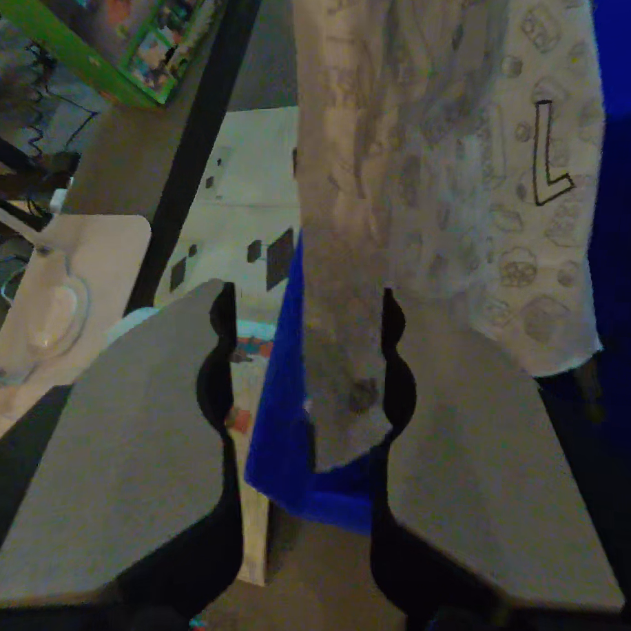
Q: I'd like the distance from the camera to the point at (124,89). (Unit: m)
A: 0.566 m.
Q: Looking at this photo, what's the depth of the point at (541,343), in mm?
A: 216 mm.
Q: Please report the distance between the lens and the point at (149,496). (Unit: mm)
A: 73 mm.
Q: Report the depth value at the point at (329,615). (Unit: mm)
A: 326 mm.
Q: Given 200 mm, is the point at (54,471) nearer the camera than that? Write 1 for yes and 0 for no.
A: 1
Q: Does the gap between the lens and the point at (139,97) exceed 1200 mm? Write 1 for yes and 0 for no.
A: 0
